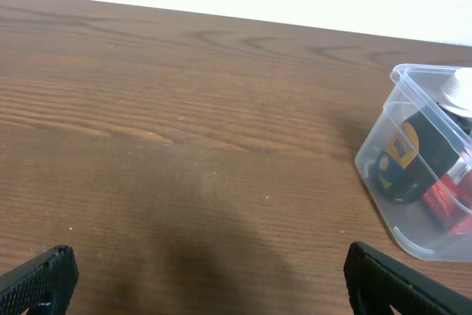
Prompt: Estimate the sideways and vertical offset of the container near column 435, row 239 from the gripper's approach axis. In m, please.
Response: right by 0.165 / down by 0.067

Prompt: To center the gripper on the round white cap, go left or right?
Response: right

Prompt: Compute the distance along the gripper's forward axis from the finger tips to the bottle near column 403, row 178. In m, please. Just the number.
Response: 0.121

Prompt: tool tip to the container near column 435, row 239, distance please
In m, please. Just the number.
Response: 0.197

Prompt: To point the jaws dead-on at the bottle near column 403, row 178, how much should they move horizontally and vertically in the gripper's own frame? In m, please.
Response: right by 0.157 / down by 0.039

